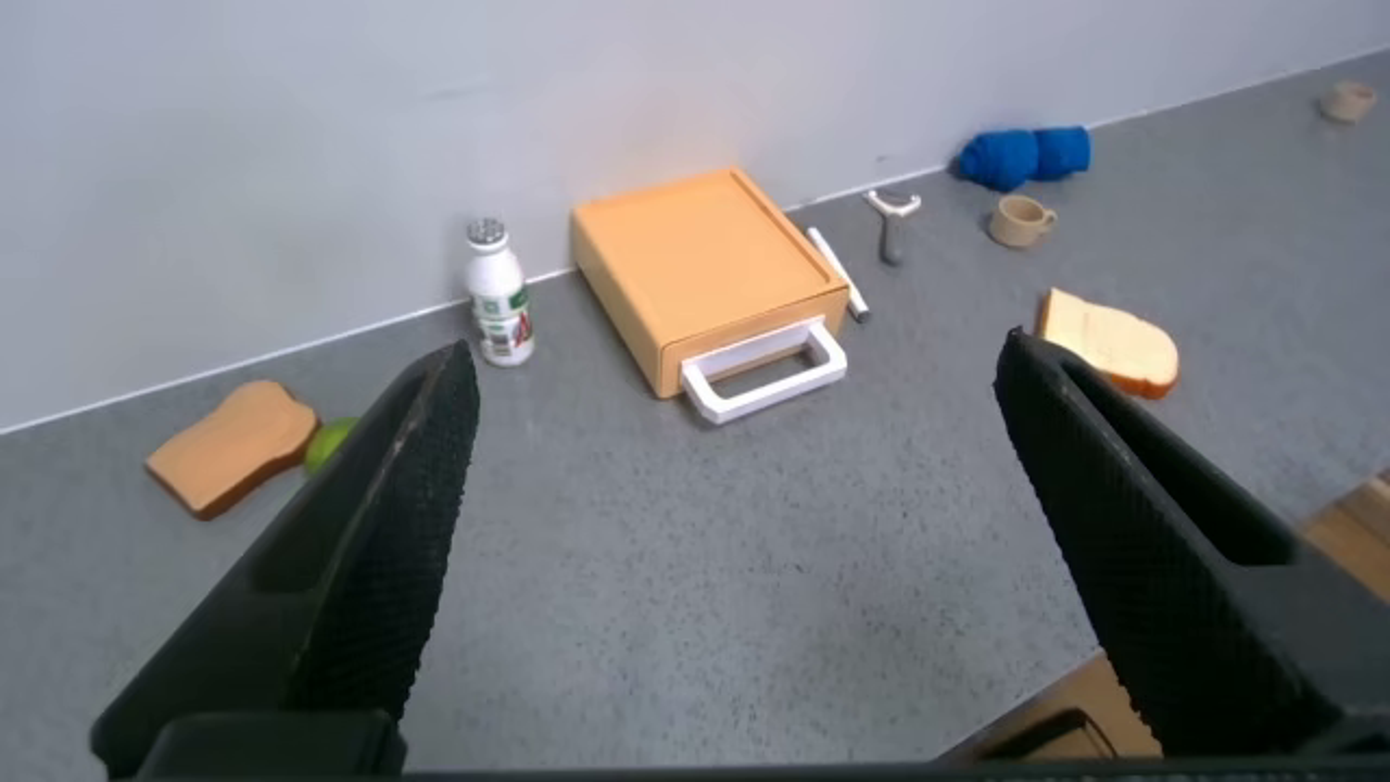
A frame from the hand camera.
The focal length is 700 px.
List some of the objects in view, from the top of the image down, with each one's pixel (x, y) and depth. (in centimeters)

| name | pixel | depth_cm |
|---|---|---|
| beige cup | [1347, 103] | 107.3 |
| blue cloth roll | [1063, 153] | 88.4 |
| blue cloth roll | [1000, 161] | 86.8 |
| gray peeler | [893, 207] | 85.0 |
| beige cup | [1017, 222] | 79.9 |
| orange box | [698, 266] | 66.2 |
| white bottle | [494, 279] | 58.7 |
| bread slice | [1136, 355] | 69.5 |
| bread slice | [259, 431] | 58.0 |
| green fruit | [329, 437] | 53.9 |

